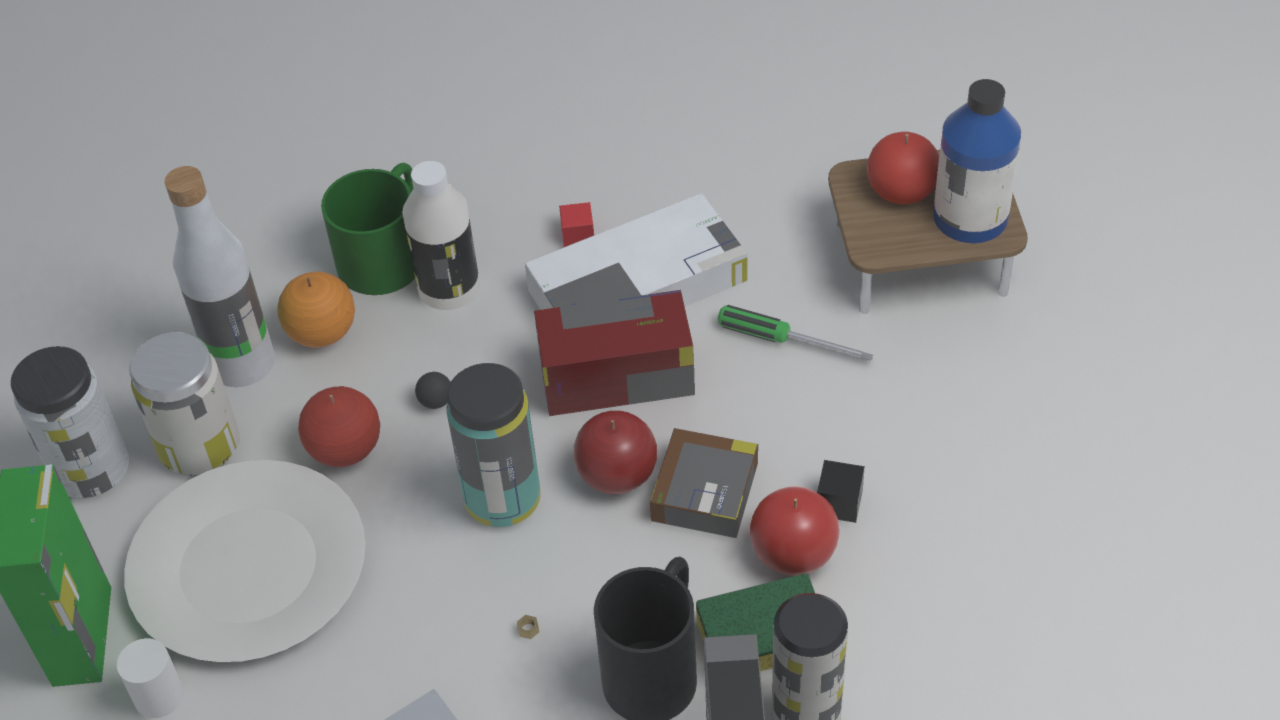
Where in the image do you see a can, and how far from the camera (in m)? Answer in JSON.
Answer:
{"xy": [808, 658], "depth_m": 1.351}

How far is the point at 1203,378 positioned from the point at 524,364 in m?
0.593

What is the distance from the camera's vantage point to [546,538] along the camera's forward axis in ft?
5.181

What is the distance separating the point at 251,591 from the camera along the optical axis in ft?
5.098

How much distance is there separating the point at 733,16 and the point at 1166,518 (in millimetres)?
724

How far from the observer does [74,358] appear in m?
1.553

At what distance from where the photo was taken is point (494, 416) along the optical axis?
4.844 feet

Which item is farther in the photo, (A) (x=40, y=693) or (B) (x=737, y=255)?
(B) (x=737, y=255)

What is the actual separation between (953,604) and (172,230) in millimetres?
822

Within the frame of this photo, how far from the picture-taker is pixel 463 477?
5.078ft

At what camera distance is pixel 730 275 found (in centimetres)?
173.2

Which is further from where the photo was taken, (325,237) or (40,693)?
(325,237)

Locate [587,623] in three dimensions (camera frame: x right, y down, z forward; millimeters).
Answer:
(-42, 210, 1526)

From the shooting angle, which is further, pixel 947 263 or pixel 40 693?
pixel 947 263

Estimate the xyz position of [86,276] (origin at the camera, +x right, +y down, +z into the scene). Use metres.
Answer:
(-0.518, -0.078, 1.789)

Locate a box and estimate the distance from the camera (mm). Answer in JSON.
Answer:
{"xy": [52, 576], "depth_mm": 1404}

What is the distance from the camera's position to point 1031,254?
1756 millimetres

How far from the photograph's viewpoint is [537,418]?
1659mm

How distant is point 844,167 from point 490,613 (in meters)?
0.528
